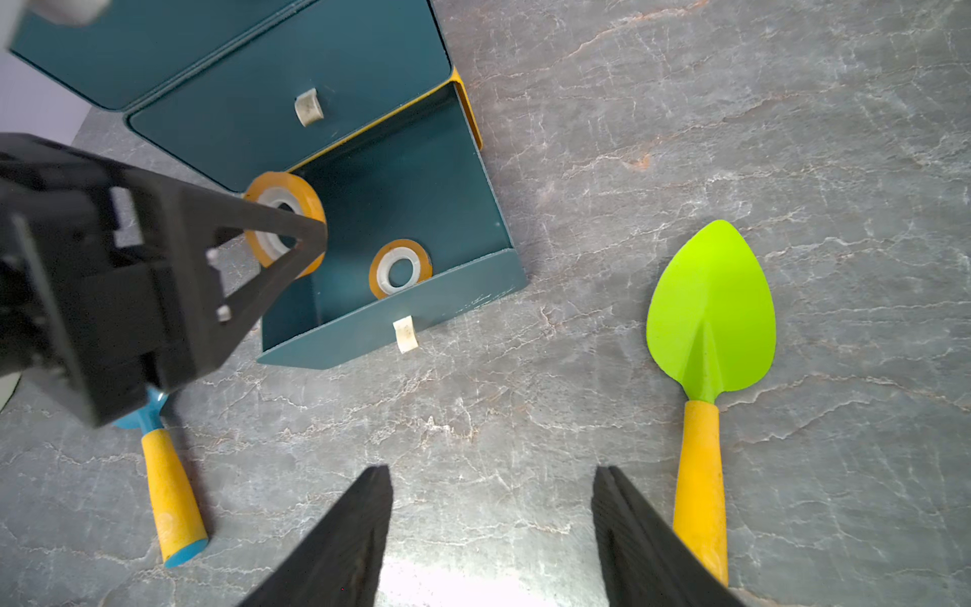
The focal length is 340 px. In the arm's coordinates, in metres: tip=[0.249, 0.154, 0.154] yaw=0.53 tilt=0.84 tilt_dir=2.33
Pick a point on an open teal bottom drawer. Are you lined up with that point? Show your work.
Open teal bottom drawer: at (446, 300)
Going straight down, the gripper lands at: (541, 455)
Offset right in the picture ≈ -0.057 m
Offset up in the picture ≈ 0.093 m
Picture right, in the arm's axes = (cos(yaw), sin(yaw)) = (cos(0.53), sin(0.53)) = (0.863, 0.506)
Picture up, in the arm's axes = (-sin(yaw), cos(yaw)) = (-0.506, 0.863)
Move = offset right × picture right + offset up × picture up = -0.057 × (0.863, 0.506) + 0.093 × (-0.506, 0.863) = (-0.096, 0.051) m
Goal = tip + move = (0.249, 0.154) + (-0.096, 0.051) = (0.153, 0.205) m
Distance to move = √((-0.096)² + 0.051²) = 0.109 m
Lined up (within 0.02 m)? 0.109 ≥ 0.02, so no
